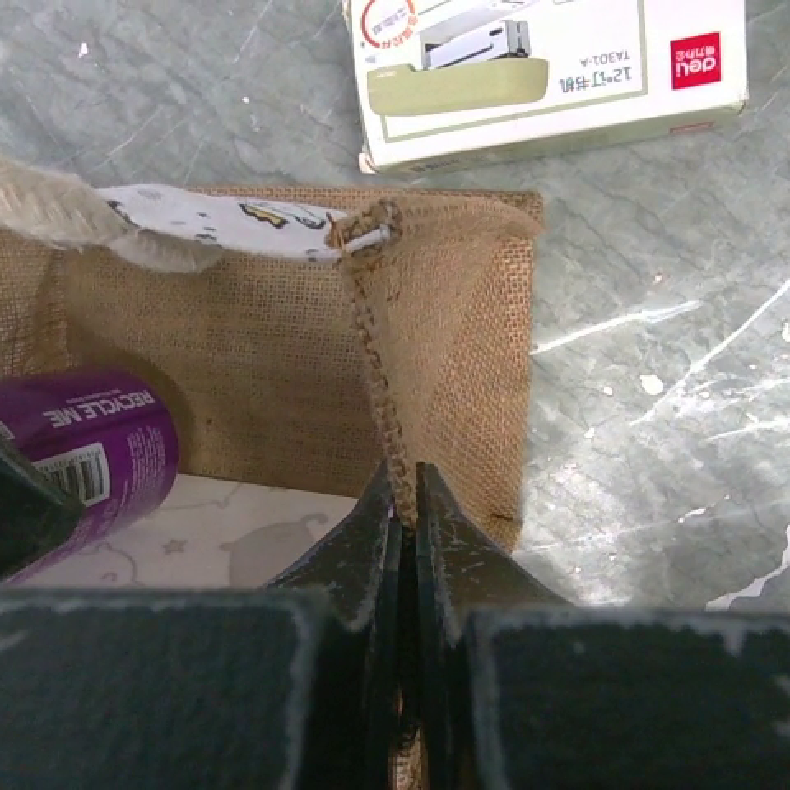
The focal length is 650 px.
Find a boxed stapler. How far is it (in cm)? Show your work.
Pixel: (545, 73)
Edge pixels: (357, 86), (746, 86)
Apparent span = 746 - 357 = 389 px
Physical span ~ 11.1 cm
Depth = focal length * physical span / apparent span = 650 * 11.1 / 389 = 18.5 cm
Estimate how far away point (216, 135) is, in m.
0.259
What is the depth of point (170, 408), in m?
0.279
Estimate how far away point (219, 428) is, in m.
0.278
